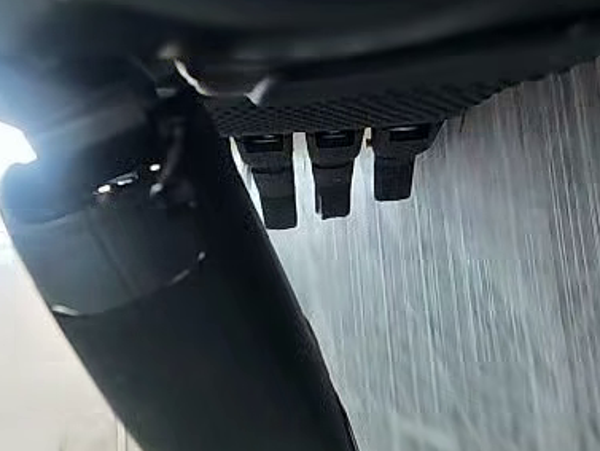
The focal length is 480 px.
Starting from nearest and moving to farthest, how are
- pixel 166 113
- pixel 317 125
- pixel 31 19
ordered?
1. pixel 31 19
2. pixel 166 113
3. pixel 317 125

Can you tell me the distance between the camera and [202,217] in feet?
0.234

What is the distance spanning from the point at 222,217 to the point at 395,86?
32 mm

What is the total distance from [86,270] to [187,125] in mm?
26

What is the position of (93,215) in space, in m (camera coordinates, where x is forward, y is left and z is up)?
(0.065, 0.029, 0.001)

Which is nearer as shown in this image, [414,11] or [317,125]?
[414,11]

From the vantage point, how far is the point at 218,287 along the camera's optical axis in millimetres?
73

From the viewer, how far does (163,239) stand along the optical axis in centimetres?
6.9

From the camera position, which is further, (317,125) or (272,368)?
(317,125)

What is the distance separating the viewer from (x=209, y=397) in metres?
0.076

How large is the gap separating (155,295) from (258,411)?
0.088 feet

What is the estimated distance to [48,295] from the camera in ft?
0.229

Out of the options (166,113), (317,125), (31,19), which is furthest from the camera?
(317,125)

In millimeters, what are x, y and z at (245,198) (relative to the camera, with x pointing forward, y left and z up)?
(82, 9, 5)

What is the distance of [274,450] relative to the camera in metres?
0.081

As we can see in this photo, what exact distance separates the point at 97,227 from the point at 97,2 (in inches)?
1.21

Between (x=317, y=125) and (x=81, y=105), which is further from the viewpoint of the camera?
(x=317, y=125)

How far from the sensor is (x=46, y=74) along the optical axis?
0.193 feet

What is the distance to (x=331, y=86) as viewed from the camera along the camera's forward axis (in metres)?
0.059

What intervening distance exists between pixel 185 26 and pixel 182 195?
2.6 centimetres

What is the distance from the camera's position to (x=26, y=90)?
0.195 feet

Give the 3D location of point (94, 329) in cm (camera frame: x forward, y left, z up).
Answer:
(7.1, 3.2, -1.6)

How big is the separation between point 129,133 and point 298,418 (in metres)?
0.054
